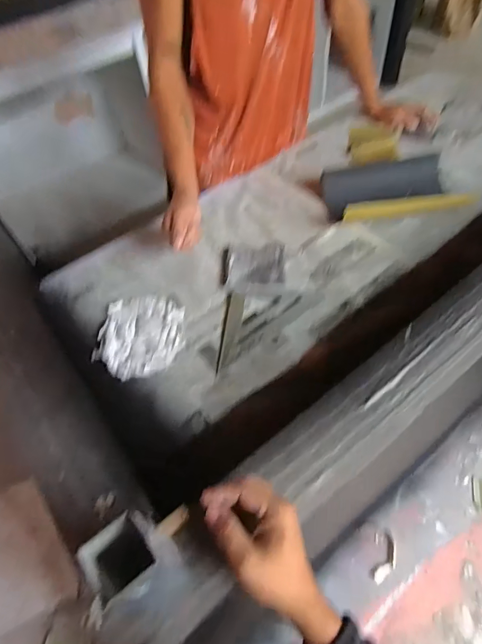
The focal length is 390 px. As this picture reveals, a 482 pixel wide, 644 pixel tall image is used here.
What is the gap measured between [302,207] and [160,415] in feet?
1.838

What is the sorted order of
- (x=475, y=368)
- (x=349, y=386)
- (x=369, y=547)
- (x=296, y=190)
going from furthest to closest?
(x=475, y=368)
(x=369, y=547)
(x=296, y=190)
(x=349, y=386)

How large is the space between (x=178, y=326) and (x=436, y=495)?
3.609 feet

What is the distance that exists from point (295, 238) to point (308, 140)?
36.5 cm

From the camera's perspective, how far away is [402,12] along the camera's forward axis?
7.164 feet

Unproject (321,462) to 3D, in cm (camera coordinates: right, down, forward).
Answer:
(10.0, 17.3, 48.2)

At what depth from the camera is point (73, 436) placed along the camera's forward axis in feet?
1.659

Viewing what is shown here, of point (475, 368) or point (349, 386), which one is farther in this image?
point (475, 368)

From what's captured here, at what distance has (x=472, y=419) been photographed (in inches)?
54.29

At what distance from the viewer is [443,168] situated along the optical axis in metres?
0.924

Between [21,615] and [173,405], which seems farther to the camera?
[21,615]

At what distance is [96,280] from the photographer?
806mm

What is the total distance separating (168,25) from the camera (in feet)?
2.397

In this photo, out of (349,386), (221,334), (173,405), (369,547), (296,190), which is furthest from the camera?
(369,547)

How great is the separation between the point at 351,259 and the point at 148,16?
0.582 m

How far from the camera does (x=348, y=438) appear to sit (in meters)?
0.496

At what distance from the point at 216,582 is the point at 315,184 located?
2.665 ft

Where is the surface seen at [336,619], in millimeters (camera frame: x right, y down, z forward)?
(91, 283, 368)

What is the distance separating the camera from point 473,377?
1.404 m

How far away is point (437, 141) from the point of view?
3.221 ft

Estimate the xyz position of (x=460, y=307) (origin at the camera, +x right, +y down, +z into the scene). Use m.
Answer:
(0.331, -0.021, 0.590)

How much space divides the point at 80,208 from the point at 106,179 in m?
0.204

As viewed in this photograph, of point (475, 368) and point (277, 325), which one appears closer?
point (277, 325)
